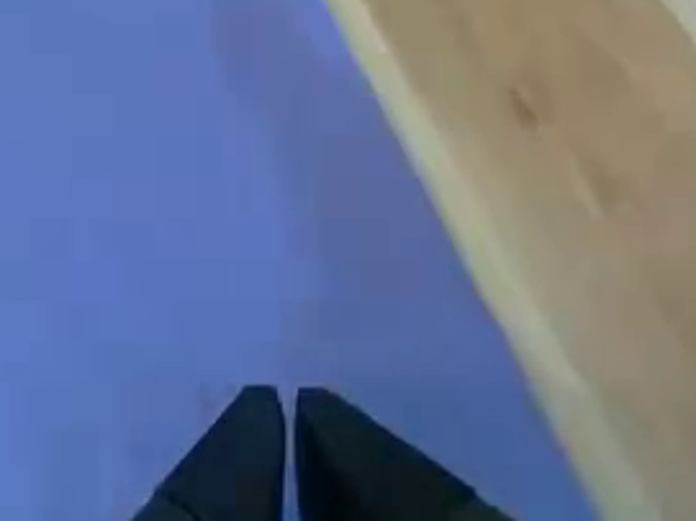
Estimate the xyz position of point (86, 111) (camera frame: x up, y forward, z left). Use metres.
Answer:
(0.026, 0.139, 0.045)

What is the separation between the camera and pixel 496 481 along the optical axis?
4.95 inches

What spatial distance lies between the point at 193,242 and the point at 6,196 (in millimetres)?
32

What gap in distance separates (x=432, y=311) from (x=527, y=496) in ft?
0.100

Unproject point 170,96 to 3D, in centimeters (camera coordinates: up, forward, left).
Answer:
(2.9, 14.2, 3.1)

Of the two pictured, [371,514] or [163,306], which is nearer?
[371,514]

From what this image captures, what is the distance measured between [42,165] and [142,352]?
0.037 meters

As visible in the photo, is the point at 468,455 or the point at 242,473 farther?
the point at 468,455

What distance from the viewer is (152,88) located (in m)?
0.142

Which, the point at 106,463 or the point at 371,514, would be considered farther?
the point at 106,463

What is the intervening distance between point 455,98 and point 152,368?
0.211ft

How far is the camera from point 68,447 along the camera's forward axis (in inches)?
4.68

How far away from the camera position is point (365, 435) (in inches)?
3.52

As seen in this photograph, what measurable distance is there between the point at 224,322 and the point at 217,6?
59 millimetres

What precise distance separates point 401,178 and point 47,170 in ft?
0.195

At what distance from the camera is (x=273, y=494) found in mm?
75

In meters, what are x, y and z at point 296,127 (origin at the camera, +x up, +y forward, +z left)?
(0.023, 0.143, 0.009)

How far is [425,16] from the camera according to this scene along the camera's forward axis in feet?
0.464

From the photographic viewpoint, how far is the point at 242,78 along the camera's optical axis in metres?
0.145

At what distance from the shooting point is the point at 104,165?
13.6 cm

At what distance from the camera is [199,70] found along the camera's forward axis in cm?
14.4
